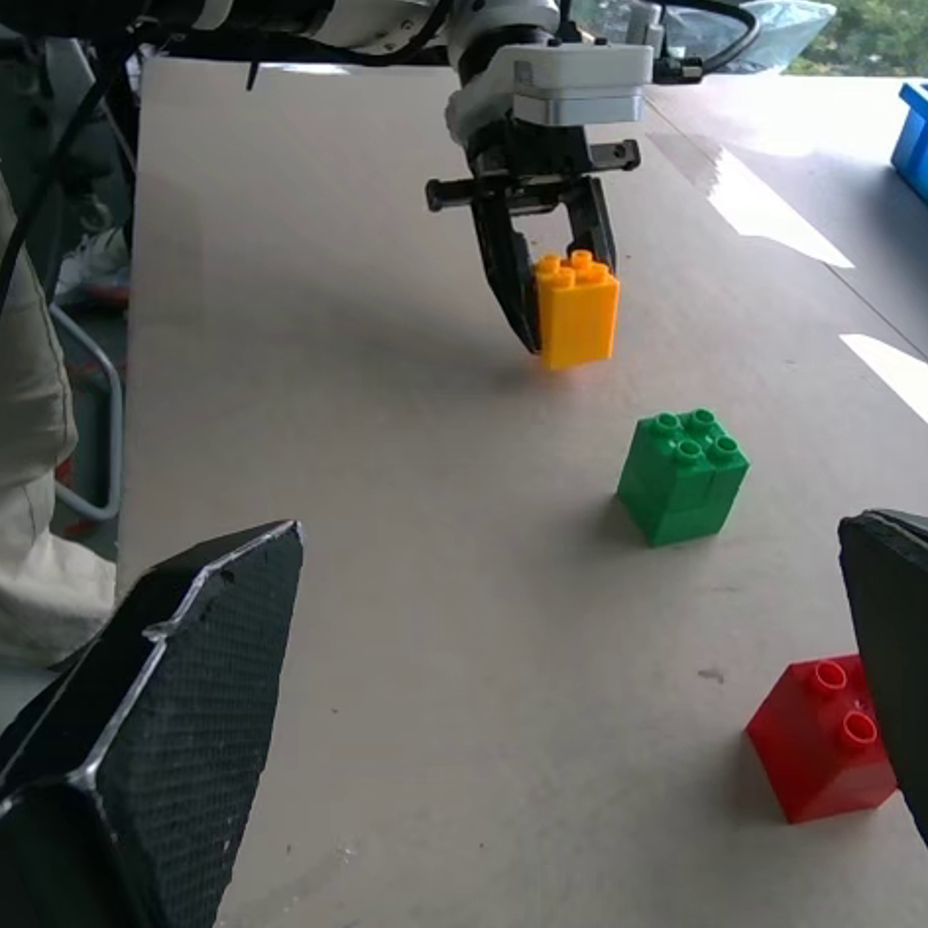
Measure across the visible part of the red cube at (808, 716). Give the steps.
Actual size ≈ 4.5 cm
Endpoints: (793, 662), (838, 815)
Apparent size = sqrt((838 - 793)^2 + (815 - 662)^2) = 159 px
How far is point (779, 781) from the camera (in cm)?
21.7
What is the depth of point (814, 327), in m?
0.40
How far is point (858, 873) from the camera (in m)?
0.20
